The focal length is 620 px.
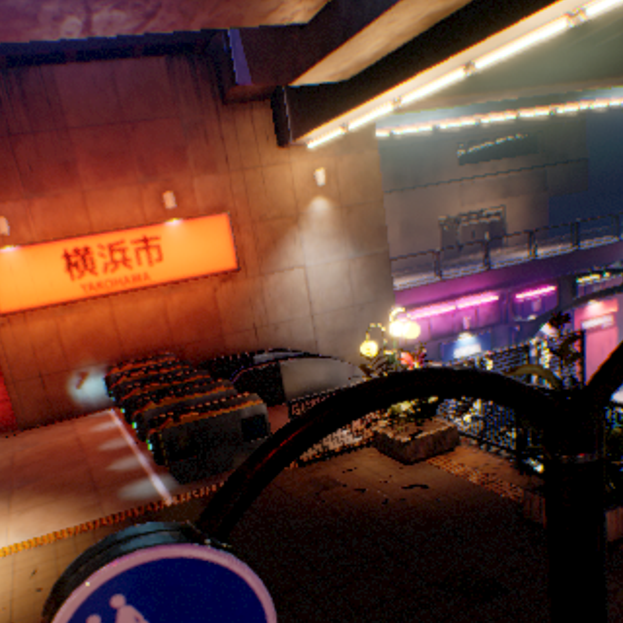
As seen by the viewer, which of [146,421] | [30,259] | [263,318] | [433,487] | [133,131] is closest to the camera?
[433,487]

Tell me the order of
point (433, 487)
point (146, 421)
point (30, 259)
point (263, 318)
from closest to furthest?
1. point (433, 487)
2. point (146, 421)
3. point (30, 259)
4. point (263, 318)

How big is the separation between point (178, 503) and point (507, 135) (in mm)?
50205

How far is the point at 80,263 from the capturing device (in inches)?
667

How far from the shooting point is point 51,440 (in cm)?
1485

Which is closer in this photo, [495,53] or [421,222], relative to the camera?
[495,53]

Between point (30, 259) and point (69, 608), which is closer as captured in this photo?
point (69, 608)

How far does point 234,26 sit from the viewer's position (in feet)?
42.1

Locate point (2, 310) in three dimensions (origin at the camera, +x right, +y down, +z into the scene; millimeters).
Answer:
(-8089, 45, 16142)

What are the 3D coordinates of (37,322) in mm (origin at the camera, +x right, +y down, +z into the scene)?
(-7415, 361, 16676)

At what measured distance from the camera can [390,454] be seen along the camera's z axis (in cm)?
1013

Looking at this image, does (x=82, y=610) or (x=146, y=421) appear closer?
(x=82, y=610)

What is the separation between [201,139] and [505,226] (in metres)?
40.5

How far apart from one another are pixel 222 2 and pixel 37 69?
24.4 ft

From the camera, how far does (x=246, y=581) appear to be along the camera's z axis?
138cm

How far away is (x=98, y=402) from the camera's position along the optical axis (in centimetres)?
1736

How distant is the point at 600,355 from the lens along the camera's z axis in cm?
3091

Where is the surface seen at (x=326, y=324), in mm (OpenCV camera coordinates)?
(412, 541, 20249)

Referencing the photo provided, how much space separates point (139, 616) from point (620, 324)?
33.8 m

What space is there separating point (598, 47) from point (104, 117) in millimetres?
21200

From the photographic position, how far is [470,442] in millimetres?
12455

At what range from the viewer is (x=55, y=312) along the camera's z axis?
16.9 m

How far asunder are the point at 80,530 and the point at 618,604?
24.3ft
